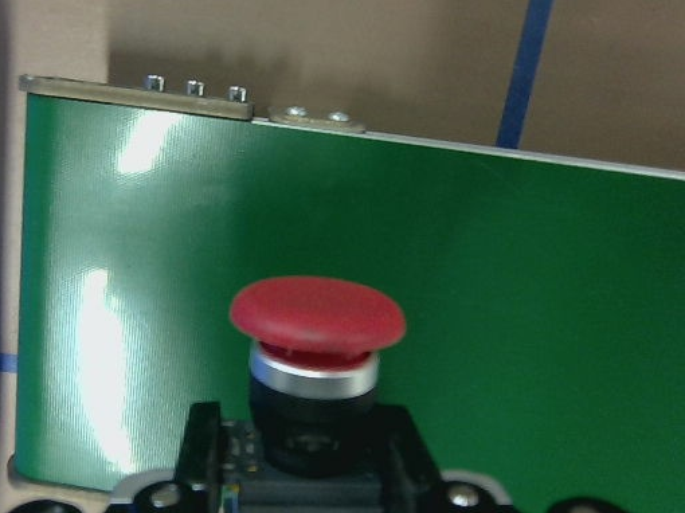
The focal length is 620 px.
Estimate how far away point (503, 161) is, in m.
0.212
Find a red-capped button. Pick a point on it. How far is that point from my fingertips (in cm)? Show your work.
Where the fingertips would meet: at (307, 439), depth: about 16.0 cm
Red-capped button: at (316, 314), depth: about 14.0 cm
Ahead = object depth - fingertip depth = 14.0 - 16.0 = -2.0 cm
Right of the fingertips: about 0.1 cm
Down from the fingertips: about -3.5 cm
Distance = sqrt(ahead^2 + right^2 + down^2) = sqrt((-2.0)^2 + 0.1^2 + (-3.5)^2) = 4.0 cm
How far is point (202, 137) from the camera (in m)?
0.214
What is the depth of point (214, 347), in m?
0.233
